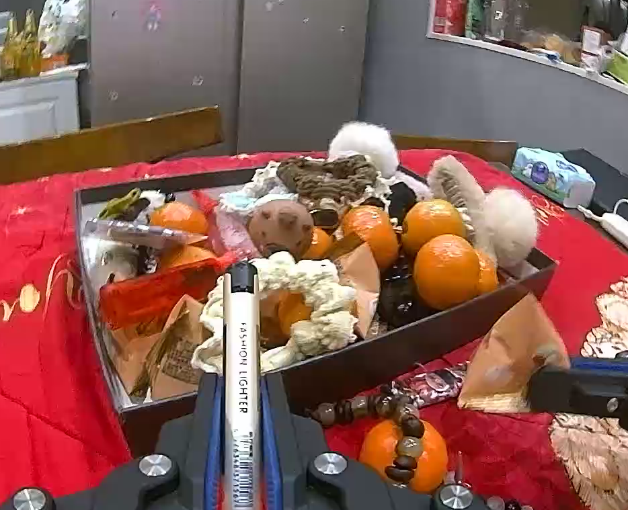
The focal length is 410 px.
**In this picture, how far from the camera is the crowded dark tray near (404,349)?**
19.9 cm

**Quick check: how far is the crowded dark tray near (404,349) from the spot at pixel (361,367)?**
2.7 cm

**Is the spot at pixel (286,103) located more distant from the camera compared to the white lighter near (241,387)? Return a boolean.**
True

